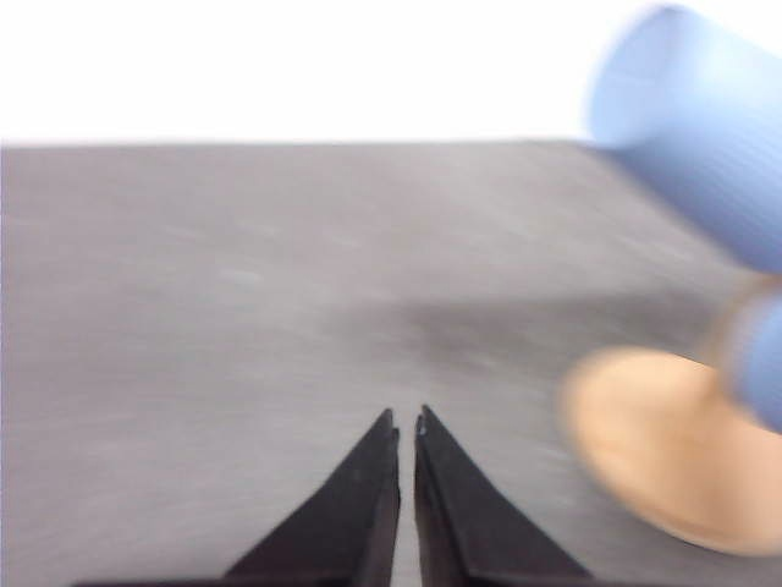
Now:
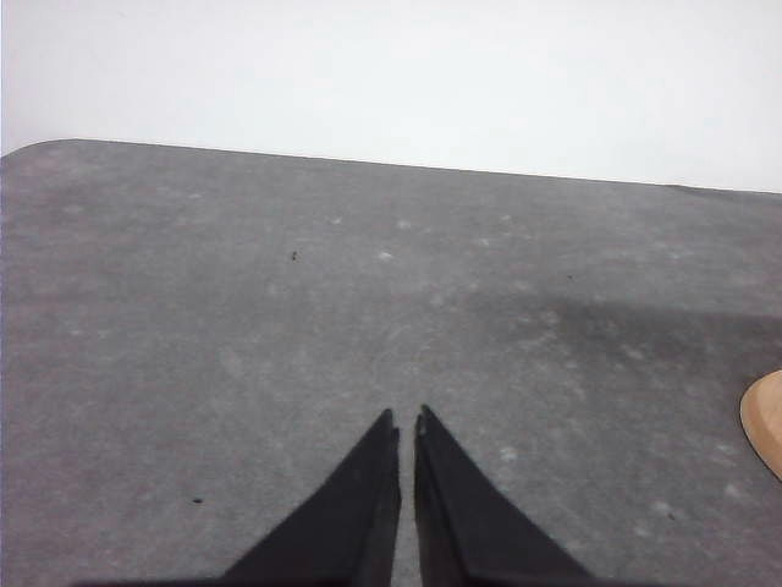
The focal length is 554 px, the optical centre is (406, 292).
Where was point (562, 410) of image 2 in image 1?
hidden
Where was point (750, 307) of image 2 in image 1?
[586, 286]
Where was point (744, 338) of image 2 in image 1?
[579, 322]
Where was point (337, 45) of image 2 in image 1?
[169, 30]
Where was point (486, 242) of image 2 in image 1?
[353, 243]
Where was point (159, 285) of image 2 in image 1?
[12, 358]
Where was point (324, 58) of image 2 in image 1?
[156, 44]
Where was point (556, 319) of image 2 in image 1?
[419, 330]
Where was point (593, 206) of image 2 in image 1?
[454, 180]
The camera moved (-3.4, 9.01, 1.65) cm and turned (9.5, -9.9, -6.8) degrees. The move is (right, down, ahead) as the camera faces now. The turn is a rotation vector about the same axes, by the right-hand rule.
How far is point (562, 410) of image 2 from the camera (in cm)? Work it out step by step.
Match in image 1: hidden, so can't triangulate
Depth by eye ≈ 32.8 cm
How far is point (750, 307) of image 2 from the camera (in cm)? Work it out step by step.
Match in image 1: (586, 286)
Lens distortion: small
With the camera's turn undone = (586, 286) rotated by (-9.5, 9.9, 6.8) degrees = (697, 411)
Disparity in y = 411 - 307 = 104 px
Pixels from centre = 411 - 292 = 119 px
Depth = (focal length · move down - pixels from centre · move ahead) / disparity = (554 · 9.01 - 119 · 1.65) / 104 = (4991.54 - 196.35) / 104 = 4795.19 / 104 = 46.1 cm
